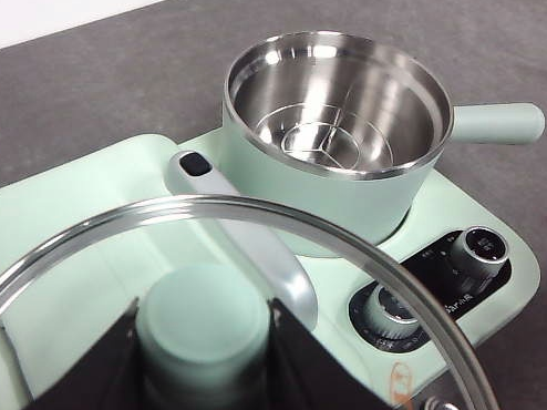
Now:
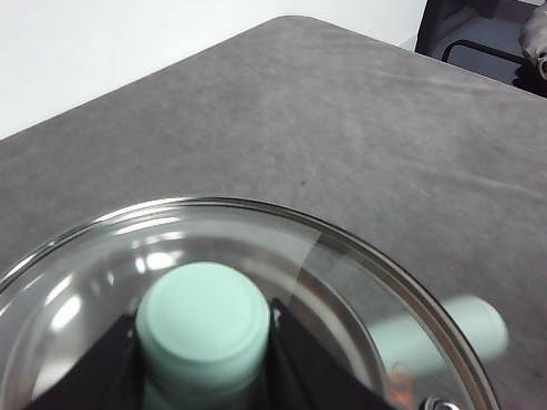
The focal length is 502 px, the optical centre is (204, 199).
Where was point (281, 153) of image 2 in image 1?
[399, 35]
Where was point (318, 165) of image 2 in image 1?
[430, 47]
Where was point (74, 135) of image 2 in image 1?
[228, 1]
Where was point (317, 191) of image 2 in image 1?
[425, 65]
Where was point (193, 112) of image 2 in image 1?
out of view
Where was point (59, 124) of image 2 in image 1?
out of view
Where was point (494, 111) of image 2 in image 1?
out of view
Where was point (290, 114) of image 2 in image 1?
[413, 6]
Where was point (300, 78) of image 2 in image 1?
out of view
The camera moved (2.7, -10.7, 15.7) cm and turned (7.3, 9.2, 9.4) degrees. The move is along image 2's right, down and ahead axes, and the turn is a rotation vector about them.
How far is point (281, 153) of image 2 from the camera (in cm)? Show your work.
Same point in image 1: (399, 35)
Lens distortion: small
Corrected for the turn = (399, 35) rotated by (-7.3, -9.2, -9.4) degrees = (285, 88)
Shift in y = 88 − 153 = -65 px
Pixels from centre = 88 − 199 = -111 px
Depth = (focal length × move down − pixels from centre × move ahead) / shift = (502 × (-10.7) − (-111) × 15.7) / (-65) = (-5371.4 − (-1742.7)) / (-65) = -3628.7 / (-65) = 55.8 cm
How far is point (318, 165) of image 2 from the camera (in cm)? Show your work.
Same point in image 1: (430, 47)
Lens distortion: small
Corrected for the turn = (430, 47) rotated by (-7.3, -9.2, -9.4) degrees = (314, 95)
Shift in y = 95 − 165 = -70 px
Pixels from centre = 95 − 199 = -104 px
Depth = (focal length × move down − pixels from centre × move ahead) / shift = (502 × (-10.7) − (-104) × 15.7) / (-70) = (-5371.4 − (-1632.8)) / (-70) = -3738.6 / (-70) = 53.4 cm
